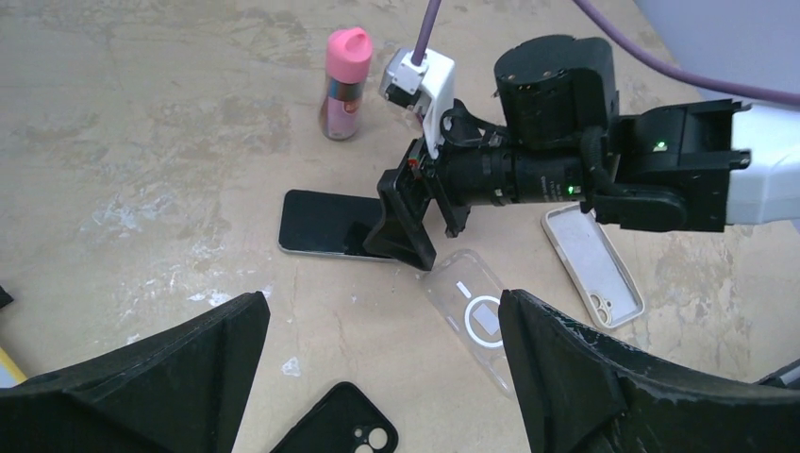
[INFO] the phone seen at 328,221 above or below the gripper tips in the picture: Above.
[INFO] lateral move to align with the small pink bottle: 4 cm left.
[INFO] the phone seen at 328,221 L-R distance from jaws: 7 cm left.
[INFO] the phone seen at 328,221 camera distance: 42 cm.
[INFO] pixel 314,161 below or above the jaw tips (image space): Above.
